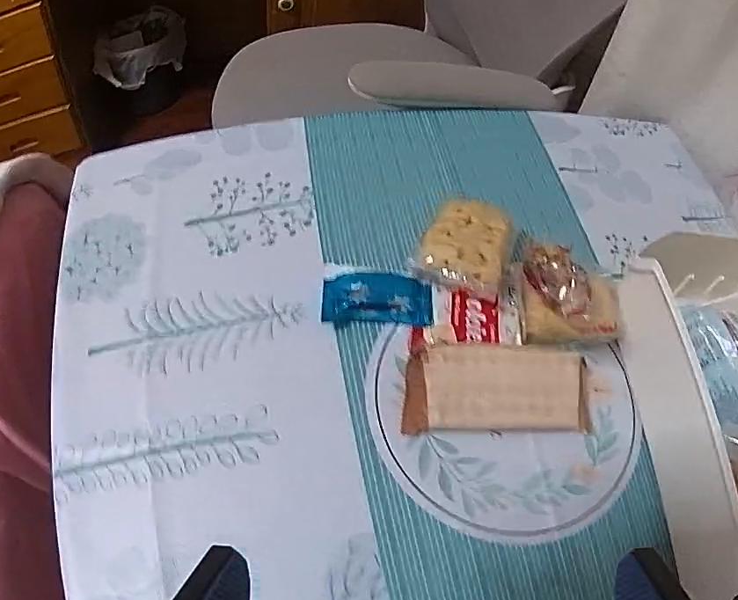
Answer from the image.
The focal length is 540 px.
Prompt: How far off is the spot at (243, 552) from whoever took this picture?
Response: The spot at (243, 552) is at a depth of 29 centimeters.

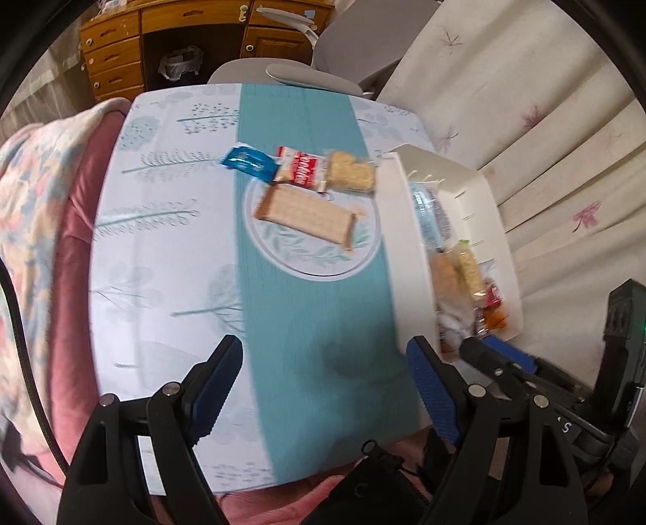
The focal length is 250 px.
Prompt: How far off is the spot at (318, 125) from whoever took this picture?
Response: The spot at (318, 125) is at a depth of 39 centimeters.

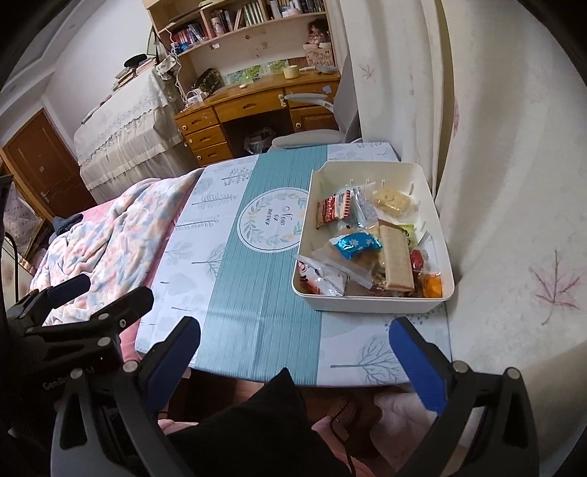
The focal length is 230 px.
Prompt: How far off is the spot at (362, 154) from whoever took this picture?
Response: The spot at (362, 154) is at a depth of 61 centimeters.

